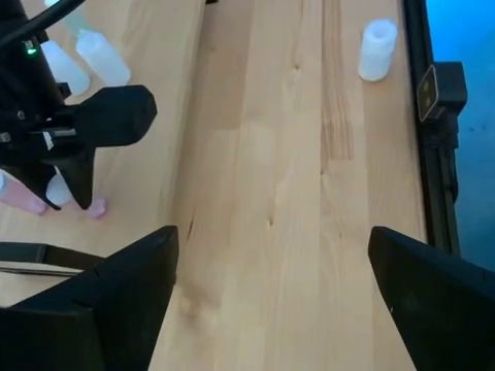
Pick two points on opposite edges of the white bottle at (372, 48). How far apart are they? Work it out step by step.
Real size: about 3.4 cm
Edge pixels: (360, 47), (394, 52)
Apparent size = sqrt((394 - 360)^2 + (52 - 47)^2) = 34 px
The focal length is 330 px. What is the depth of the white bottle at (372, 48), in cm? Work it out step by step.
Depth = focal length * real size / apparent size = 330 * 3.4 / 34 = 33.0 cm
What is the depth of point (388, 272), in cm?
9.3
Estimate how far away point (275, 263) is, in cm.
33.1
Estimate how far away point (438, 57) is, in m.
1.314
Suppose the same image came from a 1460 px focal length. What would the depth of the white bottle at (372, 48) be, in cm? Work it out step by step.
Depth = focal length * real size / apparent size = 1460 * 3.4 / 34 = 146.0 cm
